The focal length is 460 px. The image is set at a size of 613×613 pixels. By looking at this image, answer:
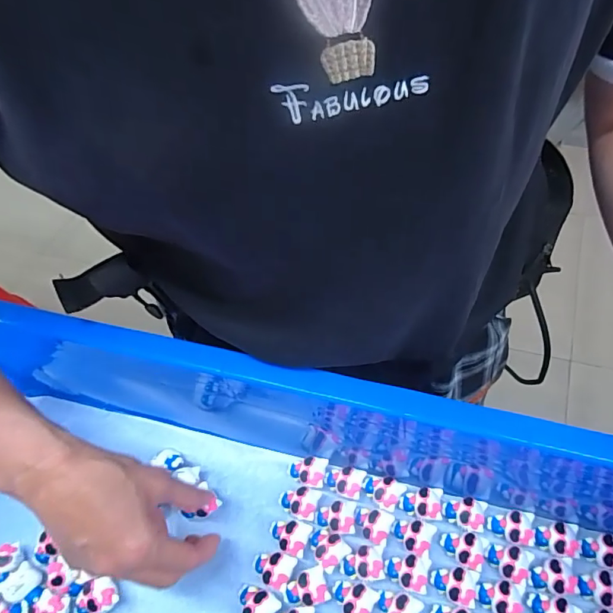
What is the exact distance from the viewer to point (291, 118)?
0.180 metres

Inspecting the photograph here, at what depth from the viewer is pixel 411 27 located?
15.6 cm

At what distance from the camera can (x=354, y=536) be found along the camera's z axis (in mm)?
358

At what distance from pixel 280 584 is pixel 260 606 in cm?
2.0

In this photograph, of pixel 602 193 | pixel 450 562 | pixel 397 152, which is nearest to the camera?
pixel 397 152

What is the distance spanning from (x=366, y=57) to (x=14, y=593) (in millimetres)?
446

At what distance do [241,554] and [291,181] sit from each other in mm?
314

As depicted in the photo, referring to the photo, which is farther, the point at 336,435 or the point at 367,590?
the point at 336,435

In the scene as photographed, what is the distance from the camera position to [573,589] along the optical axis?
293 mm

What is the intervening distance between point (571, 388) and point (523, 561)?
0.981 m

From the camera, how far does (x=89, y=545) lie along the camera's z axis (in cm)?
30.0

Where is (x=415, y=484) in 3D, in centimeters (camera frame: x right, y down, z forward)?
(9.3, 15.1, 36.6)

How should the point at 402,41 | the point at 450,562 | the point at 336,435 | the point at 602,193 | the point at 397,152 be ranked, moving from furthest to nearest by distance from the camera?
the point at 336,435, the point at 450,562, the point at 602,193, the point at 397,152, the point at 402,41

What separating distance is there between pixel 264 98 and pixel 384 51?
0.145 feet

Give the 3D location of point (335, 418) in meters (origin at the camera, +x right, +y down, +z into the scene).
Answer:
(0.028, 0.100, 0.400)

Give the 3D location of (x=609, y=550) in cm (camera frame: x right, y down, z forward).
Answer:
(22.6, 18.2, 29.7)

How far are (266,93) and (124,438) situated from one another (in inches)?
15.43

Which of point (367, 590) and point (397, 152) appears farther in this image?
point (367, 590)

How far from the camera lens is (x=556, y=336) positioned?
47.89 inches

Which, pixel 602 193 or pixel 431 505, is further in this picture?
pixel 431 505

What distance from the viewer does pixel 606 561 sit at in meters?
0.296

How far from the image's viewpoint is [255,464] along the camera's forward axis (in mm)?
420

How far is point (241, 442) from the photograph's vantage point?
1.431 ft
